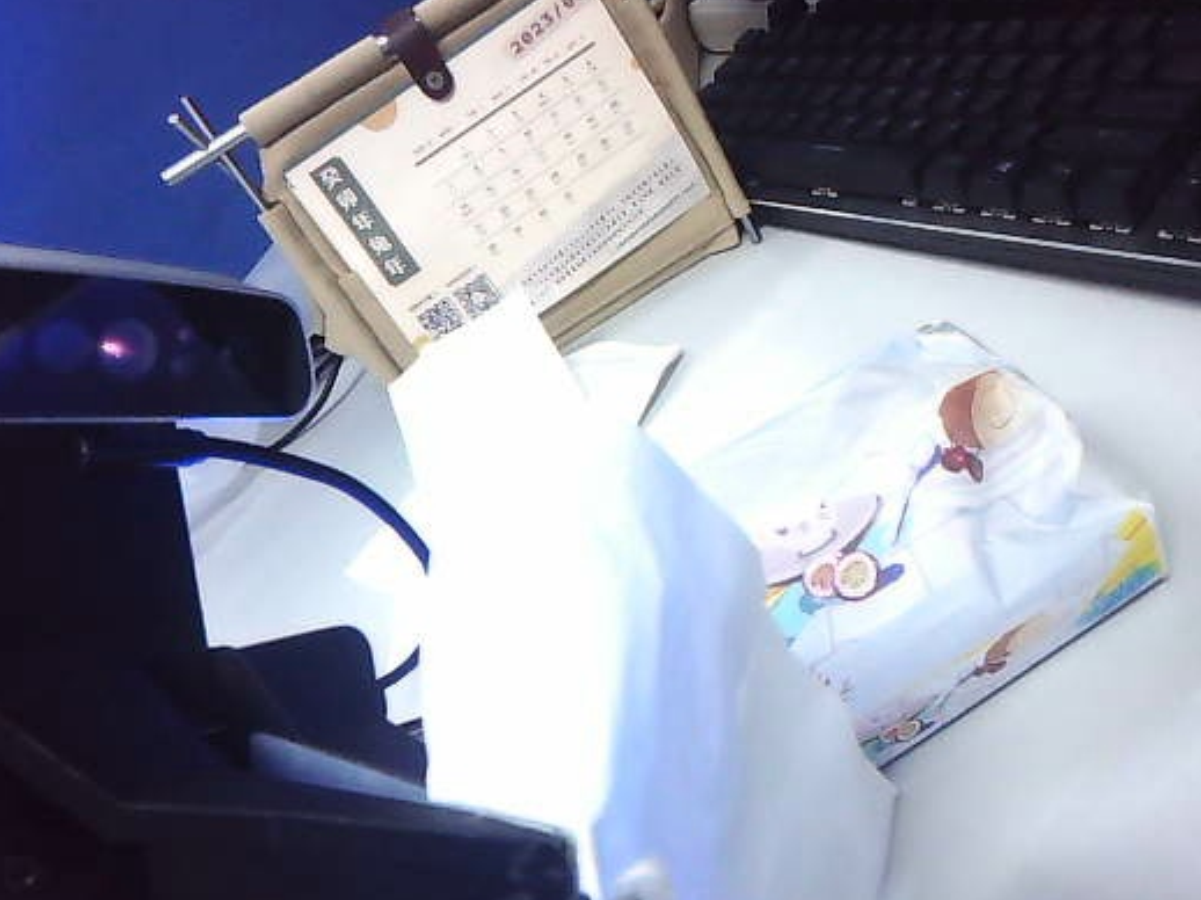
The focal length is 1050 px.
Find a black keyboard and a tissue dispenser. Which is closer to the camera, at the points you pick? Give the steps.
Black keyboard: pixel (1065, 84), depth ≈ 40.8 cm
Tissue dispenser: pixel (947, 527), depth ≈ 26.9 cm
Depths: 26.9 < 40.8
Answer: tissue dispenser
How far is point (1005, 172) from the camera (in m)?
0.395
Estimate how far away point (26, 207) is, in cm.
57.5
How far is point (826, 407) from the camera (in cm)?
27.8
